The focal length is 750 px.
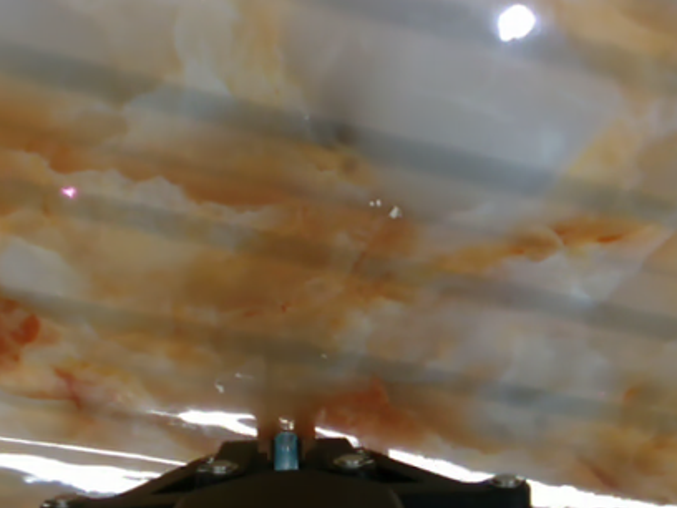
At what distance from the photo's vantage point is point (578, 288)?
0.257 metres

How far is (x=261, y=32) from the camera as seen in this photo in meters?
0.206

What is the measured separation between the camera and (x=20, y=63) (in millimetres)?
204

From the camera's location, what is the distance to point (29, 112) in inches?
8.31

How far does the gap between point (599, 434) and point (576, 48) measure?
15.0 centimetres

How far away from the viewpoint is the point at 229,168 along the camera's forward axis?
0.738 ft

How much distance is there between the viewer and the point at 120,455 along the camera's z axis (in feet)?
0.914

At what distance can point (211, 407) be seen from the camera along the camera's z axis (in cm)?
27.1

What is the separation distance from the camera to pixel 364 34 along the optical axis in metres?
0.209

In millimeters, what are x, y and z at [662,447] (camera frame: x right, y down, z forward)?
(124, 74, 297)

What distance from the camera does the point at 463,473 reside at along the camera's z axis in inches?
11.67

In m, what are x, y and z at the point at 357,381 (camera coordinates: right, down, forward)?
(0.007, 0.046, 0.270)

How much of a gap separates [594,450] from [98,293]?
0.195 m

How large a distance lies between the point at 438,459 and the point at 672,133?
143 mm

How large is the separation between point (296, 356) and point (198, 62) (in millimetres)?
107

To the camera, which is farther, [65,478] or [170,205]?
[65,478]

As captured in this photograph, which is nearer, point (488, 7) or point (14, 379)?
point (488, 7)

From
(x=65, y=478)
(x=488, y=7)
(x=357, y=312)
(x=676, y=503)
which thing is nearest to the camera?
(x=488, y=7)

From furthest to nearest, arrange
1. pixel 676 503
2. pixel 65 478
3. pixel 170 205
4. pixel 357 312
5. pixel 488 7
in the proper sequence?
pixel 676 503 → pixel 65 478 → pixel 357 312 → pixel 170 205 → pixel 488 7

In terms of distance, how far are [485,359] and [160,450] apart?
4.92 inches

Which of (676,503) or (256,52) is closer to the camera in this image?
(256,52)

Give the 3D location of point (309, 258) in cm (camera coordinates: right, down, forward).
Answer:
(-0.9, 0.1, 24.3)

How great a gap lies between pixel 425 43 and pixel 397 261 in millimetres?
70
